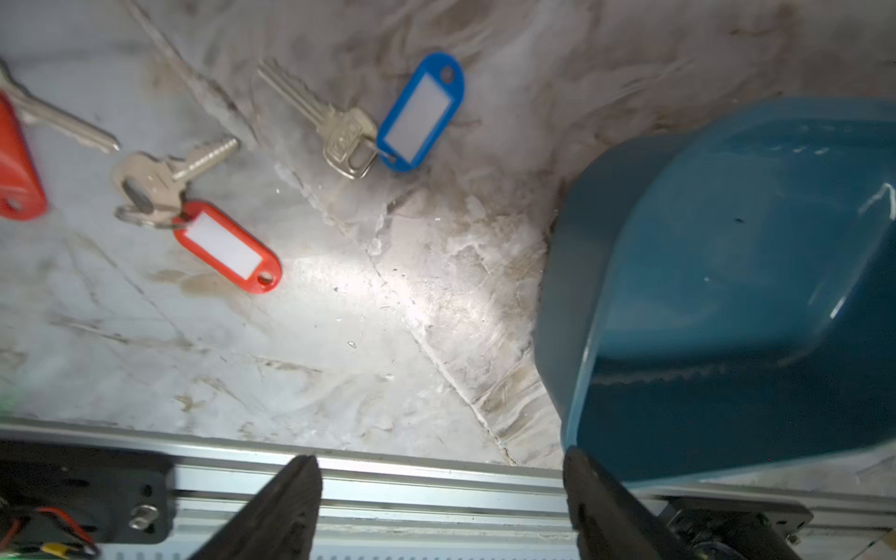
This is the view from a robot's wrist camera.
Depth aside, aligning with the blue-tagged key located at [427, 103] needs a move of 7 millimetres to the left and 94 millimetres up.
Depth aside, aligning with the red-tagged key located at [213, 238] needs a move of 105 millimetres to the left and 43 millimetres up.
The axial distance from the jaws to the blue-tagged key located at [427, 103] is 92 millimetres.
The distance from the camera to the red-tagged key located at [213, 238] comes out to 144 millimetres.
